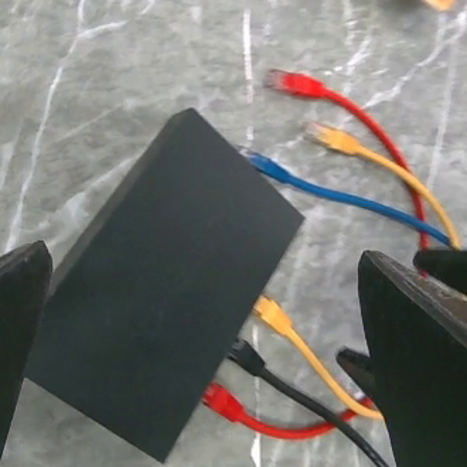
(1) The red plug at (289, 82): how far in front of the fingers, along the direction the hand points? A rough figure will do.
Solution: 21 cm
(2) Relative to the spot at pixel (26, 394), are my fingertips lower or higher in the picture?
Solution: higher
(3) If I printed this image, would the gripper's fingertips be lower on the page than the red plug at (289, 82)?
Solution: yes
